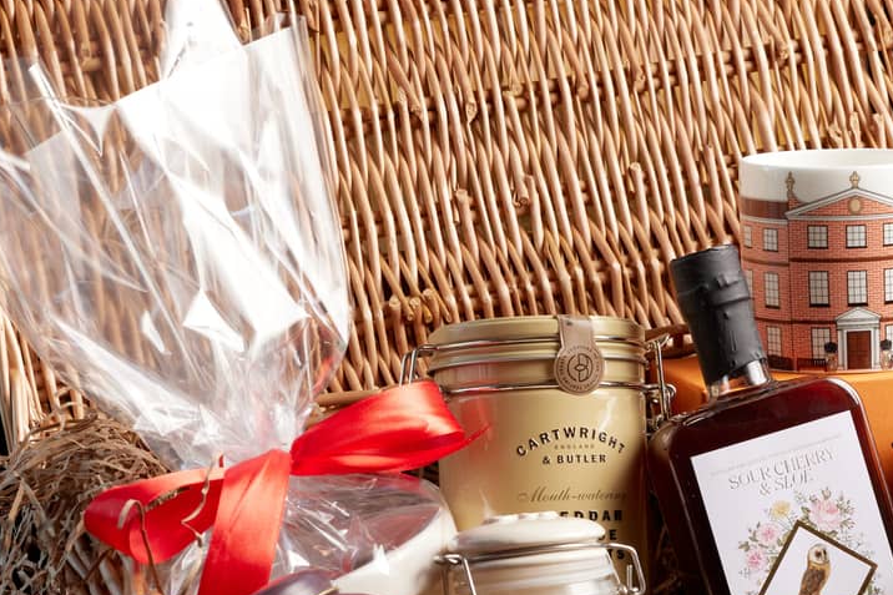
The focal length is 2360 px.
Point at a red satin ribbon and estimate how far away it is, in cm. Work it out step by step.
Location: (262, 493)
Edge pixels: (129, 554), (449, 409)
Apparent size = √((449 - 129)² + (554 - 409)²) = 351 px
True size ≈ 14.6 cm
Depth = focal length · true size / apparent size = 2360 · 14.6 / 351 = 98.2 cm
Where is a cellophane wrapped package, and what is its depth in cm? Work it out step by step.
Location: (182, 248)
Edge pixels: (72, 3), (324, 569)
Apparent size = √((324 - 72)² + (569 - 3)²) = 620 px
True size ≈ 27.8 cm
Depth = focal length · true size / apparent size = 2360 · 27.8 / 620 = 105.8 cm
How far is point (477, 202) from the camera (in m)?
1.258
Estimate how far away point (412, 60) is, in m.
1.246
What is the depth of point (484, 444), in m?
1.116
